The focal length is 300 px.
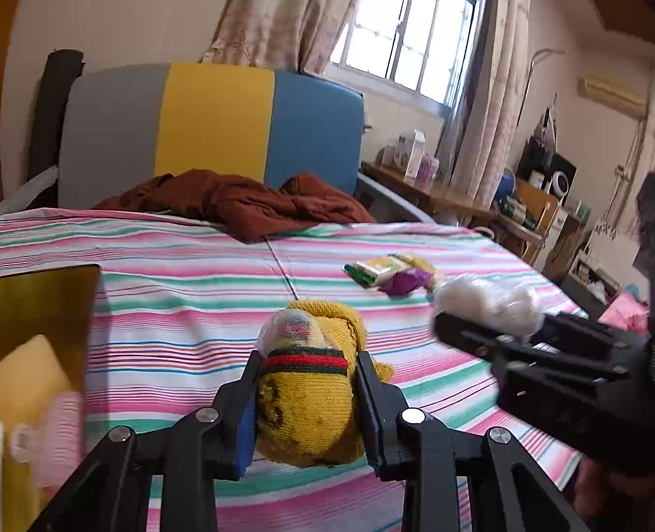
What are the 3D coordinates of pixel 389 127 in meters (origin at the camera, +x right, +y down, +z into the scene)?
(0.338, -0.741, 1.436)

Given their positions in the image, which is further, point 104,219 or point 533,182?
point 533,182

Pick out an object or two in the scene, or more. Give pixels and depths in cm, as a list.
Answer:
- striped bedspread (194, 301): 27.2 cm

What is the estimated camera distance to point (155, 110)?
2.444 feet

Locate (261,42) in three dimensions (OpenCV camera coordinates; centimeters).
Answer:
(-24.2, -89.4, 90.7)

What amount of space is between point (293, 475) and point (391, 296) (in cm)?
27.5

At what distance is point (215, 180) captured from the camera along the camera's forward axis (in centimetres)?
44.0

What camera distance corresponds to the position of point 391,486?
0.494 ft

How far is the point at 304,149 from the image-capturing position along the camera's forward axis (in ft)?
3.295

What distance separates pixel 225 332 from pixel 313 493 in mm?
156

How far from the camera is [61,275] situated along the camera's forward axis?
0.184 meters

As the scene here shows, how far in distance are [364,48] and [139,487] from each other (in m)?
1.706

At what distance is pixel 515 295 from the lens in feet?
0.479

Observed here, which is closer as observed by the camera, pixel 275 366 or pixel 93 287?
pixel 275 366

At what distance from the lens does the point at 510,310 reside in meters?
0.140

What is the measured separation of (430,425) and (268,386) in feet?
0.166

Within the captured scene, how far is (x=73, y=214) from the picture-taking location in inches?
14.42

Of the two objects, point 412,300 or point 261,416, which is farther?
point 412,300
